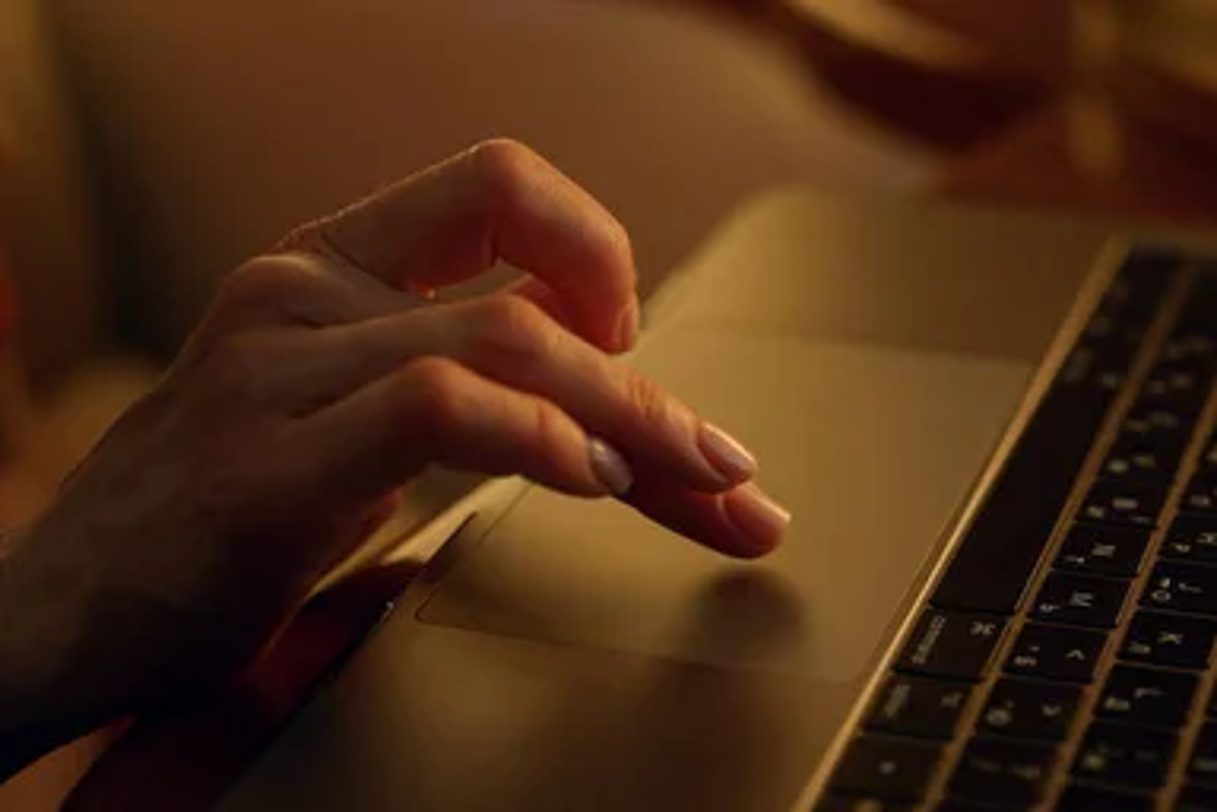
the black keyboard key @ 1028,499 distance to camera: 91 centimeters
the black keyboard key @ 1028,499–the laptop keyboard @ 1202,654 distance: 10 centimeters
